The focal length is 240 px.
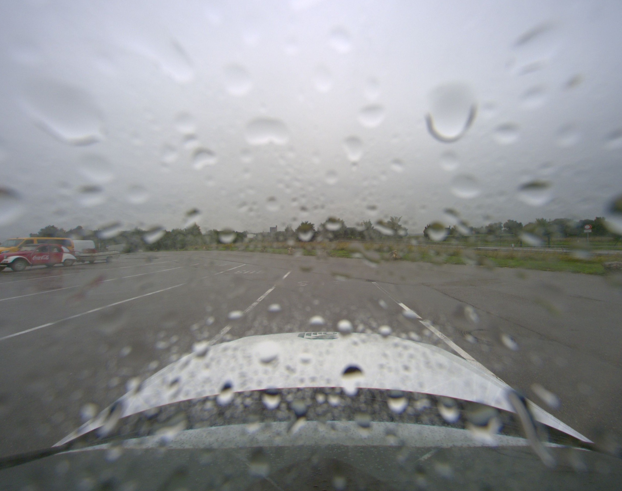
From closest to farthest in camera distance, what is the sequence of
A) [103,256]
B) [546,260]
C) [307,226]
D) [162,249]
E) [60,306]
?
[60,306] < [546,260] < [103,256] < [162,249] < [307,226]

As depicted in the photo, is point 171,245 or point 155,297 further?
point 171,245

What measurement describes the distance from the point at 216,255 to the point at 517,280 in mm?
24786

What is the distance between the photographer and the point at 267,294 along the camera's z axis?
7.06m

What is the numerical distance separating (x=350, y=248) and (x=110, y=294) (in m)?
17.6

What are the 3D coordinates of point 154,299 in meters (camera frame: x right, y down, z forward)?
(-4.30, 1.46, 6.70)

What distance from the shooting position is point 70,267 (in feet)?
51.1

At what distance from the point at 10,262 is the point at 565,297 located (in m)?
23.5

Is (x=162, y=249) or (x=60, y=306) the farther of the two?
(x=162, y=249)

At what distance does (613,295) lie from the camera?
5643 millimetres

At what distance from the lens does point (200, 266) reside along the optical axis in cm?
1550

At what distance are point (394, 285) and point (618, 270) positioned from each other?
7148 millimetres

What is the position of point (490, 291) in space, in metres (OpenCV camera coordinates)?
(5.01, 1.26, 6.64)

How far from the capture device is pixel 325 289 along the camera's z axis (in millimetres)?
7790

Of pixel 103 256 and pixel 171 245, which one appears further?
pixel 171 245

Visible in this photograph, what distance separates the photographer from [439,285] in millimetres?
7668

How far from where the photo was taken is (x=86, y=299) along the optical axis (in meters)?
6.73

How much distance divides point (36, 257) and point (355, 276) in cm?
1848

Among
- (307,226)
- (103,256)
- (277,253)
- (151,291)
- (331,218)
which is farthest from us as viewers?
(307,226)

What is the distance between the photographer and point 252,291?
762 centimetres

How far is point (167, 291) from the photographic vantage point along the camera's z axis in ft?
25.2

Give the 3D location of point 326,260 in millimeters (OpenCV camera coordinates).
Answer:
(1123, 1040, 17197)

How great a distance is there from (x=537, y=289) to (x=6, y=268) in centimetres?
2357
